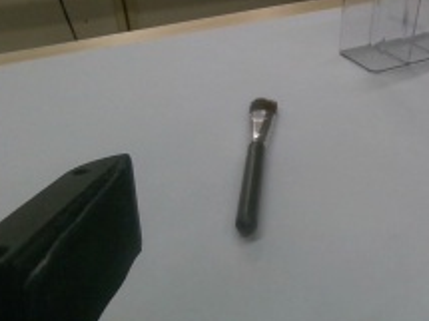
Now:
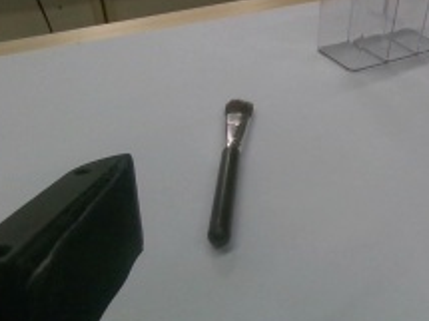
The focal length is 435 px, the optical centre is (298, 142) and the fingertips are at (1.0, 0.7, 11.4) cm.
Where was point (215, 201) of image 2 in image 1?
[241, 192]
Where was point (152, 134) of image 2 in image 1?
[174, 133]
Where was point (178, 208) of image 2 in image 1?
[205, 199]
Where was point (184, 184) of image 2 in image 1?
[210, 177]
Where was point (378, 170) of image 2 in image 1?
[401, 166]
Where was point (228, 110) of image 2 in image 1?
[253, 108]
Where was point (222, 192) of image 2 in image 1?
[248, 184]
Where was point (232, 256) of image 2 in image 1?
[259, 244]
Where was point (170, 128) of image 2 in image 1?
[195, 125]
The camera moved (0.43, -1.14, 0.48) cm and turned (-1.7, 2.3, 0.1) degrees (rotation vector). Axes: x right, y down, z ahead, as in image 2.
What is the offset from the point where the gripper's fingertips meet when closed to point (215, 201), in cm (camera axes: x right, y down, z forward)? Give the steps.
In image 1: (241, 192)
Lens distortion: small
Without the rotation = (241, 192) rotated by (1.7, -2.3, -0.1) degrees = (223, 179)
Shift in y = 179 - 201 = -22 px
Pixels from centre = 179 - 142 = 37 px
Depth = (focal length · move down - pixels from centre · move ahead) / shift = (435 · (-1.14) - 37 · 0.48) / (-22) = (-495.9 - 17.76) / (-22) = -513.66 / (-22) = 23.3 cm
Right of the camera = (x - centre x) · depth / focal length = (215 - 298) · 23.3 / 435 = -4.4 cm
Down from the camera = (y - centre y) · depth / focal length = (201 - 142) · 23.3 / 435 = 3.2 cm
Offset = (right, down, depth) - fingertips = (-4.4, 3.2, 23.3) - (1.0, 0.7, 11.4) = (-5.4, 2.5, 11.9) cm
Between the fingers? no
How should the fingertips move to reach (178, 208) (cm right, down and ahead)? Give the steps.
In image 1: (205, 199)
Lens distortion: small
Without the rotation = (205, 199) rotated by (1.7, -2.3, -0.1) degrees = (187, 187)
Shift in y = 187 - 208 = -21 px
Pixels from centre = 187 - 142 = 45 px
Depth = (focal length · move down - pixels from centre · move ahead) / shift = (435 · (-1.14) - 45 · 0.48) / (-21) = (-495.9 - 21.6) / (-21) = -517.5 / (-21) = 24.6 cm
Right of the camera = (x - centre x) · depth / focal length = (178 - 298) · 24.6 / 435 = -6.8 cm
Down from the camera = (y - centre y) · depth / focal length = (208 - 142) · 24.6 / 435 = 3.7 cm
Offset = (right, down, depth) - fingertips = (-6.8, 3.7, 24.6) - (1.0, 0.7, 11.4) = (-7.8, 3.0, 13.2) cm
Between the fingers? no
